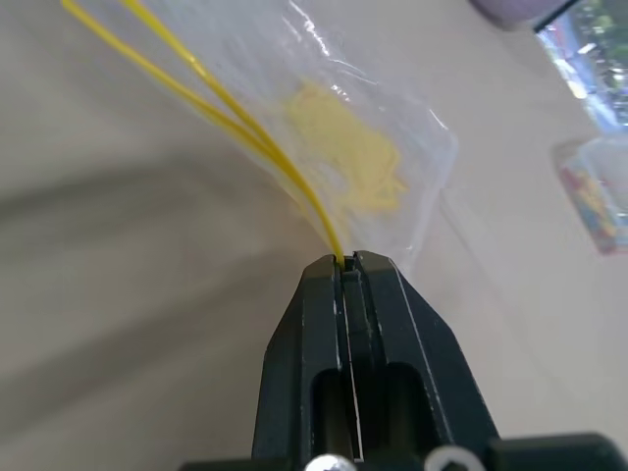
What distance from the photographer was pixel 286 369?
63 mm

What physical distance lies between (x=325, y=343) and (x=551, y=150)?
1.036 feet

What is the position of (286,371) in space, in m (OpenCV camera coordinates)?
(-0.004, 0.022, 0.063)

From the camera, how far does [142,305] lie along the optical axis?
3.63 inches

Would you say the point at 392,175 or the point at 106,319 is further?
the point at 392,175

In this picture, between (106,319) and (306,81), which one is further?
(306,81)

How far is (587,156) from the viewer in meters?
0.337

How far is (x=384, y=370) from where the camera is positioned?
61 millimetres

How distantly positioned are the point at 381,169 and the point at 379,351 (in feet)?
0.330

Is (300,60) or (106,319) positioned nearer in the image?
(106,319)

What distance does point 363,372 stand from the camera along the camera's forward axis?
0.064m

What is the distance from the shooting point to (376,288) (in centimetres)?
7.3

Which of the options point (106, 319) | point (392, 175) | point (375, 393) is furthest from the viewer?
point (392, 175)

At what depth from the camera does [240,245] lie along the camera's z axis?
10.9 cm

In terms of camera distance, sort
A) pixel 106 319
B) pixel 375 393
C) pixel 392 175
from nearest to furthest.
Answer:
1. pixel 375 393
2. pixel 106 319
3. pixel 392 175

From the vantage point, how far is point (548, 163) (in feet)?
0.956

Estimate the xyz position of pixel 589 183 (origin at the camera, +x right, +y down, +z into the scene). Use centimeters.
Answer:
(23.4, -4.4, 32.0)

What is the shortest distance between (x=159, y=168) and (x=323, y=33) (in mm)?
103

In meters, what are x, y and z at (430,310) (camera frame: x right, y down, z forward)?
(0.022, 0.013, 0.069)

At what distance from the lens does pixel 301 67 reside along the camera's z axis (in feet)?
0.511

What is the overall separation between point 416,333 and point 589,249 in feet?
0.933

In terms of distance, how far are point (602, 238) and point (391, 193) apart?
24.7cm
